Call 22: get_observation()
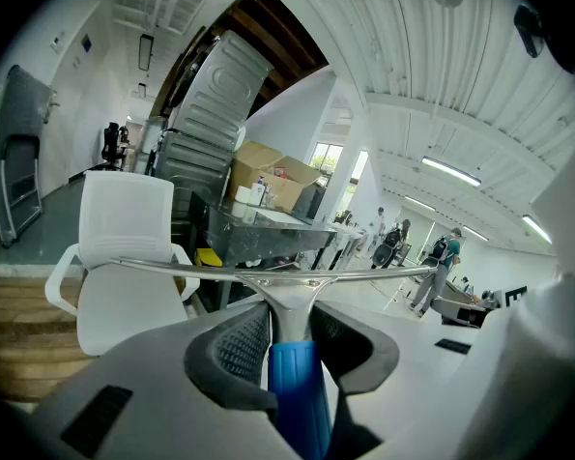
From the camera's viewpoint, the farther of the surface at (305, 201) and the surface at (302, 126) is the surface at (305, 201).
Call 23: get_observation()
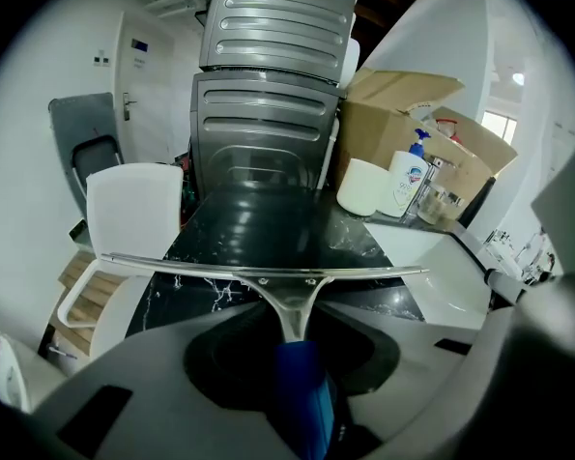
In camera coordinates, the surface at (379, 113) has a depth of one foot.
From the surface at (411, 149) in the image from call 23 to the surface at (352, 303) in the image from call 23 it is one foot.
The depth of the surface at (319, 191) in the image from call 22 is eight feet.
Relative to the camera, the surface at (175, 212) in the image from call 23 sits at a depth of one foot.
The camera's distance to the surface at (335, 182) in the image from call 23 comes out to two feet.
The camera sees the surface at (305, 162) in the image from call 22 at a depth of six feet.
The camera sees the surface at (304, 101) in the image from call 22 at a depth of five feet.
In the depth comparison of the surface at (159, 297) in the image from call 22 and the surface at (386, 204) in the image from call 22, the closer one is the surface at (159, 297) in the image from call 22.
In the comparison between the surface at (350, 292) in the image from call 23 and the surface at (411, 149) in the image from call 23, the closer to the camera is the surface at (350, 292) in the image from call 23.
